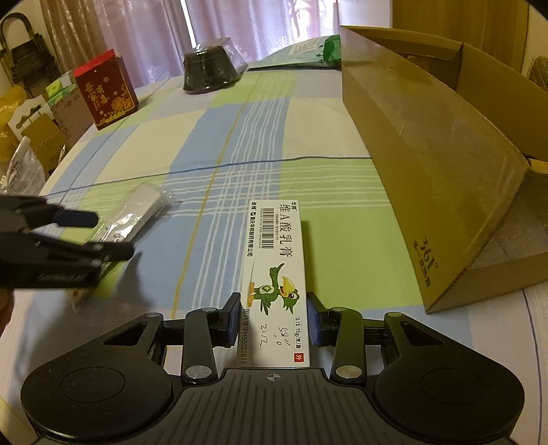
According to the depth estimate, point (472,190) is 9.1 centimetres from the camera.
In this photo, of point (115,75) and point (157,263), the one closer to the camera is point (157,263).
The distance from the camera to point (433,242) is 13.8 centimetres.
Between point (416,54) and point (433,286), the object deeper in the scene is point (416,54).
